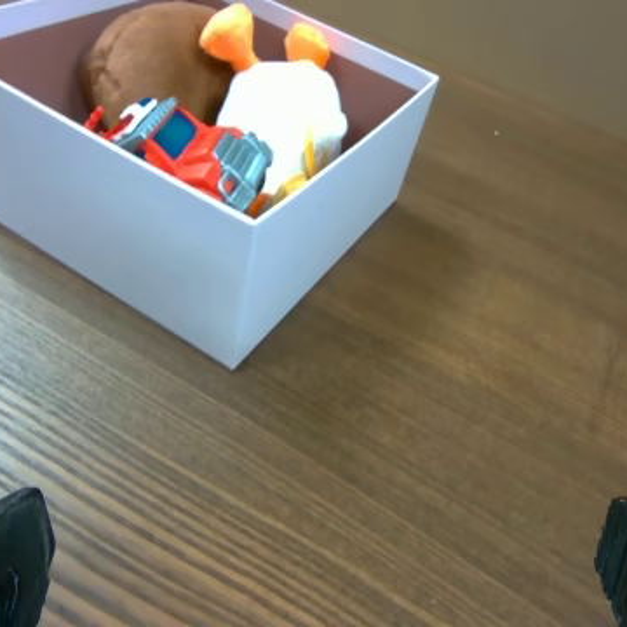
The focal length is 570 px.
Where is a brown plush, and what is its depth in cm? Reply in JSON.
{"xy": [145, 60], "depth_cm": 30.6}
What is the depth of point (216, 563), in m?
0.212
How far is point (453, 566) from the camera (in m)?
0.231
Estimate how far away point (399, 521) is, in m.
0.239
